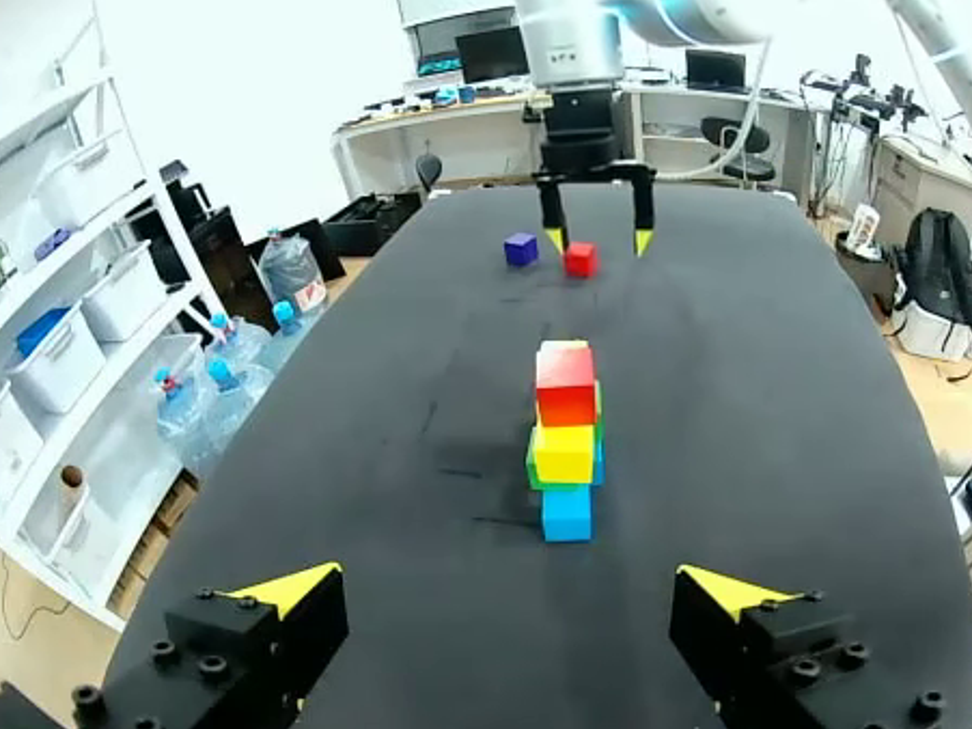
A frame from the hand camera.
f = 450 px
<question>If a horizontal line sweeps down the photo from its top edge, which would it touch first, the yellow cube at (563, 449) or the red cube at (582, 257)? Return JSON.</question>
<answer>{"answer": "the red cube"}</answer>
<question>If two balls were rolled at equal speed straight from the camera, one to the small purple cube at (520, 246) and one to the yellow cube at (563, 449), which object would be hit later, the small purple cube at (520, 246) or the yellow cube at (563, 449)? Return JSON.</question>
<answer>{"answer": "the small purple cube"}</answer>
